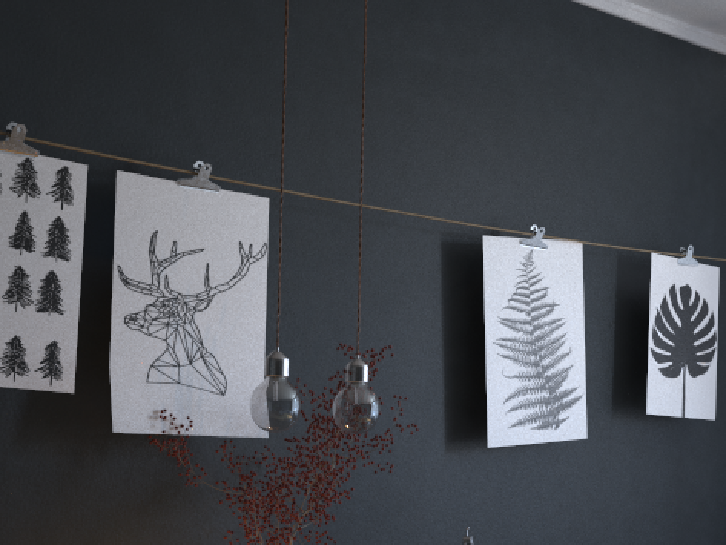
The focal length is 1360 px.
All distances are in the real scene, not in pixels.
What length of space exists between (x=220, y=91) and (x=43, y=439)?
3.47 ft

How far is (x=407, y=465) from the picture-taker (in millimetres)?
4077

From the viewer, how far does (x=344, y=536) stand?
3.90 meters

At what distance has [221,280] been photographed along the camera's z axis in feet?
11.8

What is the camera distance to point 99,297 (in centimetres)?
348

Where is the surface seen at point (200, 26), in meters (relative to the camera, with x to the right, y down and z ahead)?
(-0.43, -0.66, 3.74)

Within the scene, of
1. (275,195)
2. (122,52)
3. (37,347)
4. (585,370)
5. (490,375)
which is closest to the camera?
(37,347)

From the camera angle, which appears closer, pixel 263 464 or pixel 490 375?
pixel 263 464

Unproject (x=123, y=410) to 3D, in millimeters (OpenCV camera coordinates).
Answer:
(-580, 338, 3368)

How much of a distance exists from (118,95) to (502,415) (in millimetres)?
1525

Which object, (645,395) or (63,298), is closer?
(63,298)

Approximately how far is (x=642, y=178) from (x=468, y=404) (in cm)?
120

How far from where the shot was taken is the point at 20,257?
10.7ft

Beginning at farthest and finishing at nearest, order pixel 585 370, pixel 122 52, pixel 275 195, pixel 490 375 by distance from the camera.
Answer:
pixel 585 370 > pixel 490 375 > pixel 275 195 > pixel 122 52

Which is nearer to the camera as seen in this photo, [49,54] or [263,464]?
[49,54]

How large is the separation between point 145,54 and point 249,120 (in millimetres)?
347

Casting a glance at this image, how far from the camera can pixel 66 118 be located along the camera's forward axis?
347 cm

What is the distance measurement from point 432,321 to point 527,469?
626 millimetres

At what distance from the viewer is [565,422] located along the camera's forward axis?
14.4 feet

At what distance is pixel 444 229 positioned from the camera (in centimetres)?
425

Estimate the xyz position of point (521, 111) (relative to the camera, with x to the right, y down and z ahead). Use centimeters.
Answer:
(53, -53, 452)

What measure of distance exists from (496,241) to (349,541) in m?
1.04

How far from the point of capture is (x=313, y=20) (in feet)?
13.1
